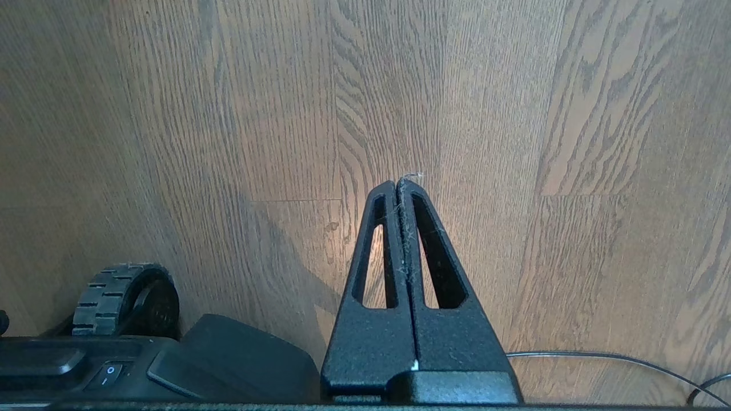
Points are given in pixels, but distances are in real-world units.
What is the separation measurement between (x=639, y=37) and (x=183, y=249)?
24.38 inches

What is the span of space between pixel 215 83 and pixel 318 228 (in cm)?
21.8

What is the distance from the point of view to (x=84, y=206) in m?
0.498

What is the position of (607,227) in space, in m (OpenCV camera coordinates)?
(0.320, 0.025, 0.482)

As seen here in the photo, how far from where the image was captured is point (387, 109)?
1.418ft

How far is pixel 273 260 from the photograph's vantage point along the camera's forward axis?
20.59 inches

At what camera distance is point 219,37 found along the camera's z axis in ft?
1.334

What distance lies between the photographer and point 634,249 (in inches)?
19.55

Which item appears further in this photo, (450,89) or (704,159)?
(704,159)

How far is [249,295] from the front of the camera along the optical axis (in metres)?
0.549

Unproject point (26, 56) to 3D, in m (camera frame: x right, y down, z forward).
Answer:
(-0.386, -0.174, 0.420)

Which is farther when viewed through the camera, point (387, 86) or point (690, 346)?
point (690, 346)

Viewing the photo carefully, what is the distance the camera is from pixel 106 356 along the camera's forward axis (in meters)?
0.351

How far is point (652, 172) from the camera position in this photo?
0.453 meters

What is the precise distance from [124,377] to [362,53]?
395 millimetres

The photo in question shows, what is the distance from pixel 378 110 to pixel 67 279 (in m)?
0.525

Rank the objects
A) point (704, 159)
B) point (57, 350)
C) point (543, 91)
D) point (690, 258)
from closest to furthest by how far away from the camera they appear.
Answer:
point (57, 350) → point (543, 91) → point (704, 159) → point (690, 258)

